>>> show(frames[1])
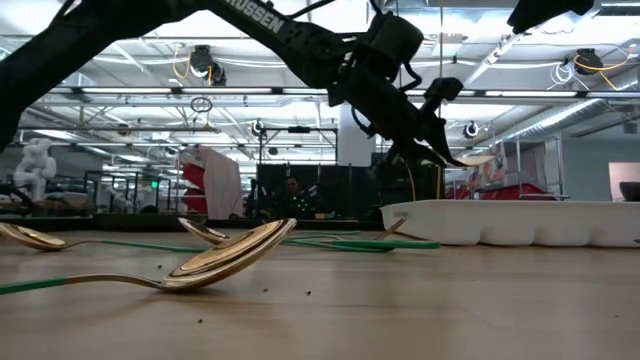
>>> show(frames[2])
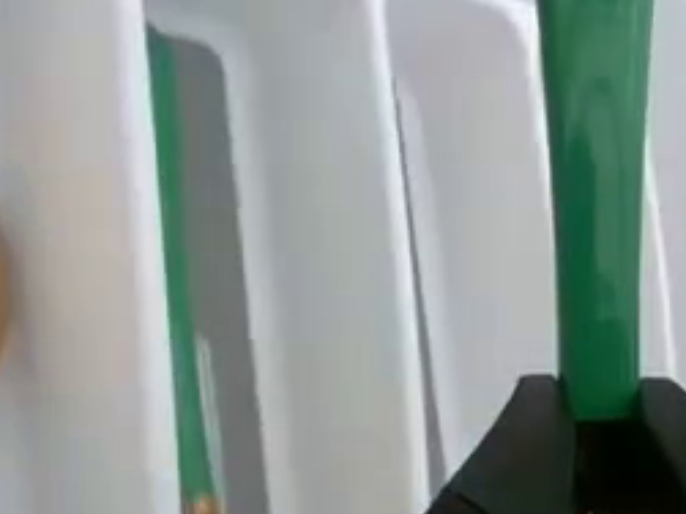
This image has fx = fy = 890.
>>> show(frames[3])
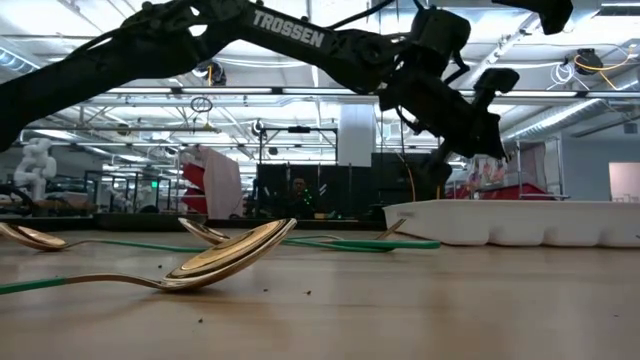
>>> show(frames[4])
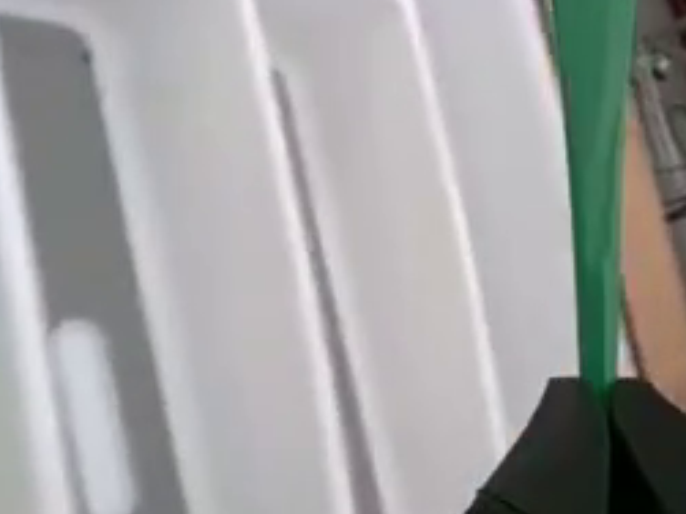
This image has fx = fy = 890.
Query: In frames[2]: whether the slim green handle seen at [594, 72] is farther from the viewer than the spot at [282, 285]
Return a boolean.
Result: false
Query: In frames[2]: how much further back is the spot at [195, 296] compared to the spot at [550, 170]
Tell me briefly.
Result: That's about 4.3 inches.
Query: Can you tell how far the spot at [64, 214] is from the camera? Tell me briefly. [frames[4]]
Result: 7.7 inches.
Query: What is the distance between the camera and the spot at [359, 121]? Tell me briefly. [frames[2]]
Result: Its depth is about 8.0 inches.
